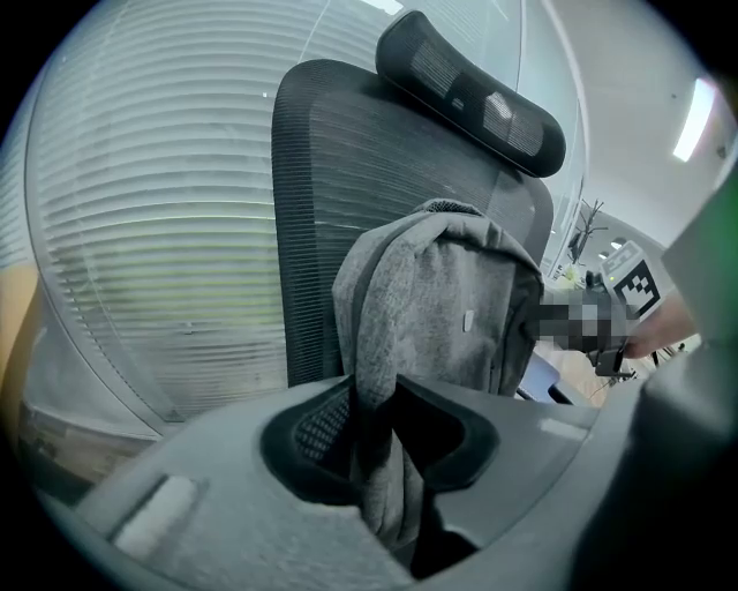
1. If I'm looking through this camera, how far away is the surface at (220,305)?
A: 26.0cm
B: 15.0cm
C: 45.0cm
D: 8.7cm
A
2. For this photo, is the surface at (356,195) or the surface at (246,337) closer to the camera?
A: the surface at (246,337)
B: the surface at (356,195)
B
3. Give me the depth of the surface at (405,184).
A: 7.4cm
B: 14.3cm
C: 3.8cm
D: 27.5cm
D
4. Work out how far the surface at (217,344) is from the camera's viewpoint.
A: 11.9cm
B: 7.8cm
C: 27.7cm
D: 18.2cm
C
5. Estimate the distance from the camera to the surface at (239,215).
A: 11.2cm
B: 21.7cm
B
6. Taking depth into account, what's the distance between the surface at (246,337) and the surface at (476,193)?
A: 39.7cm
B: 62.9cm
B
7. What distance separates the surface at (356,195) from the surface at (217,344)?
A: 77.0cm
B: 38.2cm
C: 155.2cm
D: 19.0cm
B
